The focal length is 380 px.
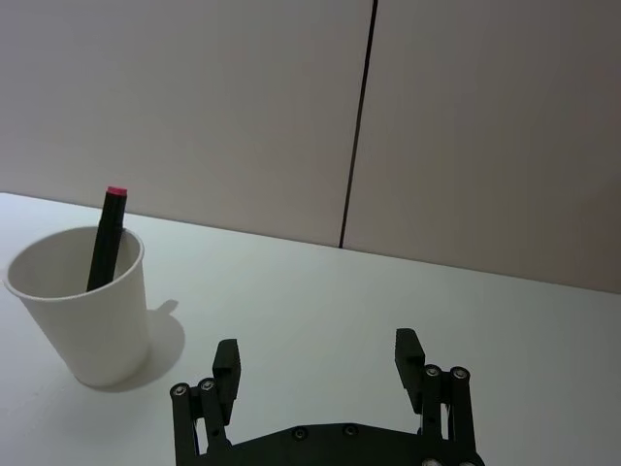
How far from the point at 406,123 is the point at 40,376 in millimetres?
411

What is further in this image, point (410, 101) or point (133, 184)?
point (133, 184)

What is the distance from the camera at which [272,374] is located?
346 mm

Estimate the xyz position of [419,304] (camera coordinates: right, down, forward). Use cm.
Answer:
(12.5, 8.0, 42.9)

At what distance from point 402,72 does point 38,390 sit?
0.428m

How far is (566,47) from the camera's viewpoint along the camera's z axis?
33.0 cm

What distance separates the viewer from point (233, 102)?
412mm

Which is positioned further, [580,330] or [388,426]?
[580,330]

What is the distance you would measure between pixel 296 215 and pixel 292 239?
38 millimetres

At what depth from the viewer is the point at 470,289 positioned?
454 millimetres

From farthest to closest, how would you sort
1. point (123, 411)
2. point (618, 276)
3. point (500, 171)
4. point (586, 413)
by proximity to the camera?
point (618, 276), point (500, 171), point (586, 413), point (123, 411)

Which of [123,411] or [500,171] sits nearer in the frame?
[123,411]

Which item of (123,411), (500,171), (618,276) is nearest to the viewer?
(123,411)

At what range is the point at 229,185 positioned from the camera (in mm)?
472

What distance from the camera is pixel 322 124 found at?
1.340 ft

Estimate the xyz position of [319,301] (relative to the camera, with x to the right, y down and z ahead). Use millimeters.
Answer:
(12, 75, 421)

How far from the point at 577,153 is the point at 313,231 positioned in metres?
0.295

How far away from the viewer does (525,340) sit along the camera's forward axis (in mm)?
402

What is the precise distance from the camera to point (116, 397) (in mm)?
315

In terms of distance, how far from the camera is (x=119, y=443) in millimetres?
289

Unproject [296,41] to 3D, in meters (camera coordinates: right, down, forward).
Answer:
(-0.012, -0.185, 0.366)

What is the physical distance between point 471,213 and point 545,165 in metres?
0.088

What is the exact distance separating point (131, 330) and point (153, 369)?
58 millimetres
